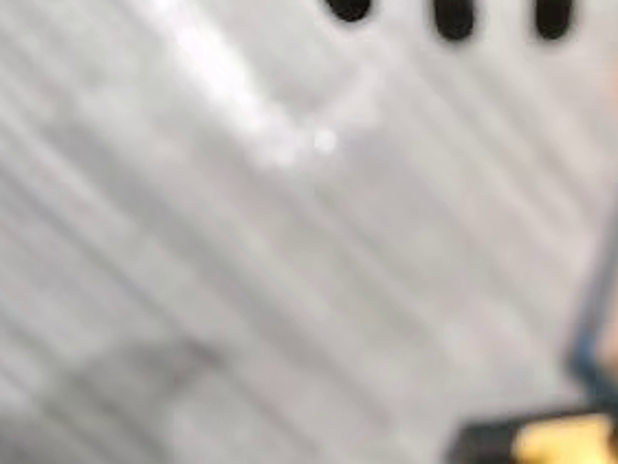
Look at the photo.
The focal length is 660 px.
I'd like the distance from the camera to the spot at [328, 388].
around 25.7in
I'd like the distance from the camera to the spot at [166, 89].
around 25.7in
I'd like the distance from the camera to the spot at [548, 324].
around 32.3in
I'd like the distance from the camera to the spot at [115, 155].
around 24.2in
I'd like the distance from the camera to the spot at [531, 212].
around 33.7in
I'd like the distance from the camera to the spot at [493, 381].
around 29.6in
